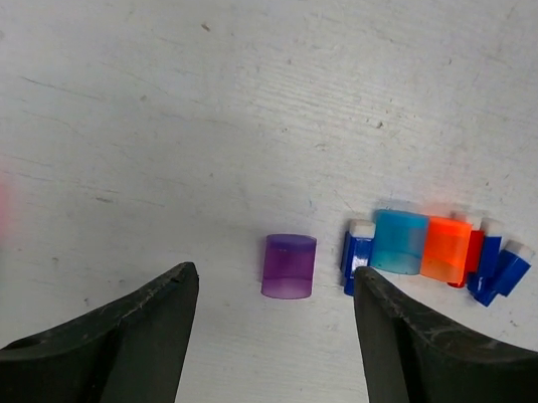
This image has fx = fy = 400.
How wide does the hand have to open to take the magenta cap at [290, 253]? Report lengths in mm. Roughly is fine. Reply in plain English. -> In reality, the magenta cap at [290, 253] is 25mm wide.
